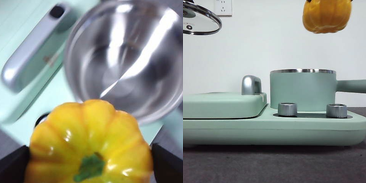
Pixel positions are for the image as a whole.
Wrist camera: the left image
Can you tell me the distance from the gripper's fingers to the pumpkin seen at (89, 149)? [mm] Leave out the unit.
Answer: 21
